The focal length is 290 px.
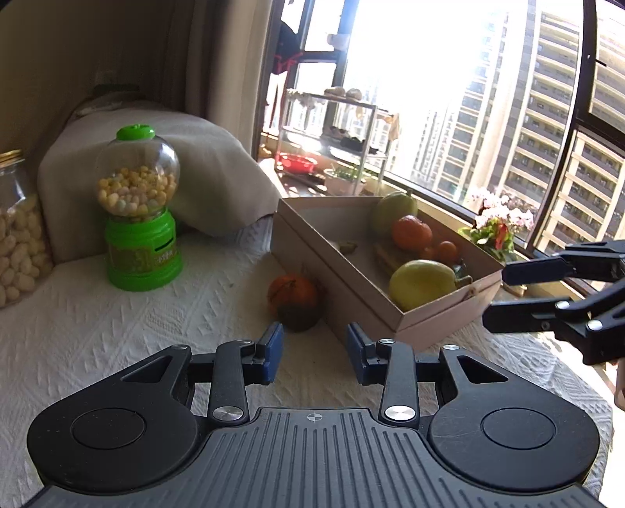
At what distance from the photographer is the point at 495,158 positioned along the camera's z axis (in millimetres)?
1687

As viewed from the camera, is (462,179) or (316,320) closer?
(316,320)

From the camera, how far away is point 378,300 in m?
0.199

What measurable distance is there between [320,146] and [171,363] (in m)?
2.581

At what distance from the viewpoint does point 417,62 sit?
1861 mm

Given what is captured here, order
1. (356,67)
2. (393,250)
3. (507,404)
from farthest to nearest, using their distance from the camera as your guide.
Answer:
1. (356,67)
2. (393,250)
3. (507,404)

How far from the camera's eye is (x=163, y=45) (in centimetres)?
54.0

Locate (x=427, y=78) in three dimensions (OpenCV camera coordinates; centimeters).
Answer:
(90.4, -140.8, 185.5)

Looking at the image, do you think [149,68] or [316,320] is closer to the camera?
[316,320]

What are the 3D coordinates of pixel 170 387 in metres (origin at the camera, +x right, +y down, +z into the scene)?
(-0.038, 0.035, 0.066)

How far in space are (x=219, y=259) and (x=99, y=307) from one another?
14.4cm

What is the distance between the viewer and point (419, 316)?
0.661 ft

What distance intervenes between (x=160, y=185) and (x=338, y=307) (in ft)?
0.620

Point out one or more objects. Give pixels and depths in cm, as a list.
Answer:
- pink cardboard box (363, 309): 21.4 cm
- dark underside (299, 317): 23.8 cm
- covered cushion (202, 176): 28.3 cm
- green candy dispenser (138, 211): 21.8 cm

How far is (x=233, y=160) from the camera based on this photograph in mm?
304

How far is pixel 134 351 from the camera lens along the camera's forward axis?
18.7 centimetres

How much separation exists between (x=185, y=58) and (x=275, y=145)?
8.065ft

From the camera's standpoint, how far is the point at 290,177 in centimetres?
247.5
